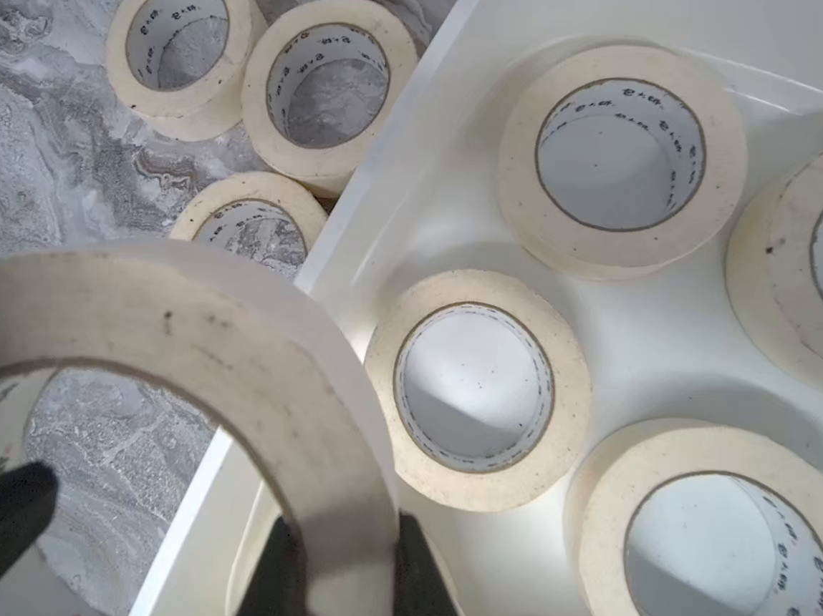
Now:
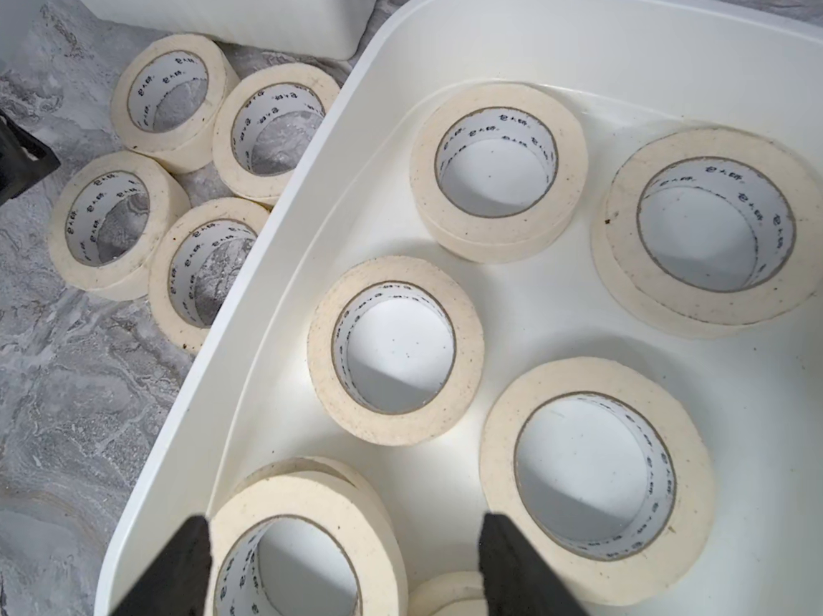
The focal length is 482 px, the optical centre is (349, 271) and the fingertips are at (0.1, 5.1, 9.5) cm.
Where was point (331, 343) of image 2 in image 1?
[393, 373]
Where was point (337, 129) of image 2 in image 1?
[422, 101]
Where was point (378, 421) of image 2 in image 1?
[451, 478]
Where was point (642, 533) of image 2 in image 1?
out of view
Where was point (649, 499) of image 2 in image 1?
[779, 596]
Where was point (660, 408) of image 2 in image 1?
out of view
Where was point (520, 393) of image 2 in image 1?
[637, 465]
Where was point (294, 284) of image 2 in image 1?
[350, 297]
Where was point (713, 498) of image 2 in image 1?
out of view
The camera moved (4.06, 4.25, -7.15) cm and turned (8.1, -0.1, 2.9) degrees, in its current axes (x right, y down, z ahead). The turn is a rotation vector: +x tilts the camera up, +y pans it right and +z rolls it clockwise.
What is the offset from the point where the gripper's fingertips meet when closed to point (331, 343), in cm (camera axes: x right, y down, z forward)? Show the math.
Match in image 1: (393, 373)
Lens distortion: small
With the camera's turn undone = (393, 373) rotated by (-8.1, 0.1, -2.9) degrees = (403, 444)
Parallax in y = 444 - 343 = 101 px
Pixels from centre = 444 - 271 = 173 px
Depth = (focal length * move down - pixels from centre * move ahead) / parallax = (482 * 4.25 - 173 * (-7.15)) / 101 = (2048.5 - (-1236.95)) / 101 = 3285.45 / 101 = 32.5 cm
Right of the camera: about -1.2 cm
Down from the camera: about 4.5 cm
Offset = (right, down, depth) - fingertips = (-1.2, 4.5, 32.5) - (0.1, 5.1, 9.5) = (-1.3, -0.6, 23.0) cm
Between the fingers? no
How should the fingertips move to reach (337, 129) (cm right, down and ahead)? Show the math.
Match in image 1: (422, 101)
Lens distortion: small
With the camera's turn undone = (422, 101) rotated by (-8.1, 0.1, -2.9) degrees = (413, 171)
Parallax in x = 413 - 337 = 76 px
Pixels from centre = 413 - 349 = 64 px
Depth = (focal length * move right - pixels from centre * move ahead) / parallax = (482 * 4.06 - 64 * (-7.15)) / 76 = (1956.92 - (-457.6)) / 76 = 2414.52 / 76 = 31.8 cm
Right of the camera: about -0.8 cm
Down from the camera: about -8.8 cm
Offset = (right, down, depth) - fingertips = (-0.8, -8.8, 31.8) - (0.1, 5.1, 9.5) = (-0.9, -13.9, 22.3) cm
Between the fingers? no
